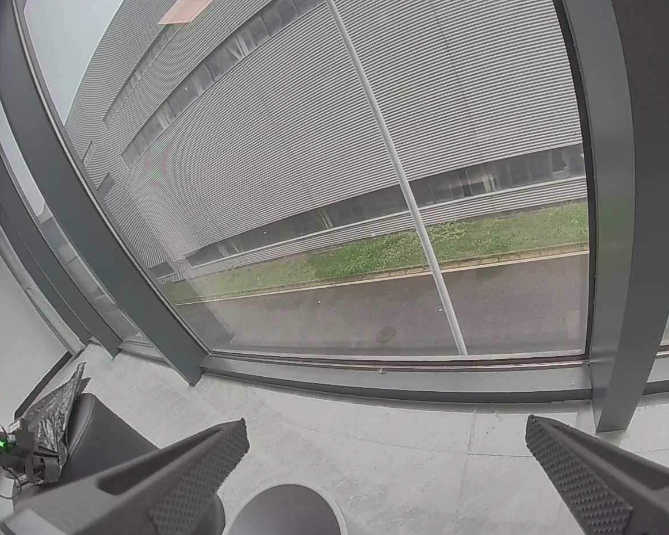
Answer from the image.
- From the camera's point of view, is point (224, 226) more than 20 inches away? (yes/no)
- yes
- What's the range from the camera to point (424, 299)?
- 23.5 inches
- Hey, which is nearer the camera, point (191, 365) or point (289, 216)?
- point (289, 216)
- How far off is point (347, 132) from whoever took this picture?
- 18.3 inches
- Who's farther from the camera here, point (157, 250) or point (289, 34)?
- point (157, 250)
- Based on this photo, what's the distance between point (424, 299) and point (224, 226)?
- 20.2 inches
